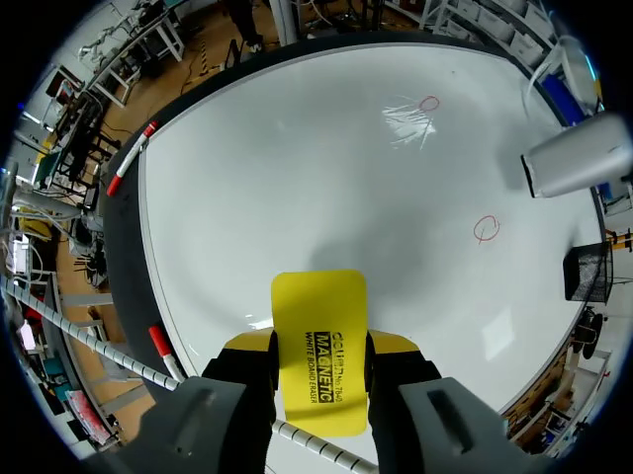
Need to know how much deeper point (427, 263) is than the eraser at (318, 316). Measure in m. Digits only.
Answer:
0.067
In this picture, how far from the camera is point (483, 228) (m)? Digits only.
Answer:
0.166
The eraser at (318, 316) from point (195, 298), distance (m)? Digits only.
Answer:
0.145
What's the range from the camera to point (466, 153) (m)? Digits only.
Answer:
0.177
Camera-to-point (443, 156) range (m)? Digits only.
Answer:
0.178
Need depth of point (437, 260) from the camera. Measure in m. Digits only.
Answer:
0.166
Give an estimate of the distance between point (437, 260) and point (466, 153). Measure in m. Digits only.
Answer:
0.130
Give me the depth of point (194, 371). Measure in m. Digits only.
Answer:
0.163
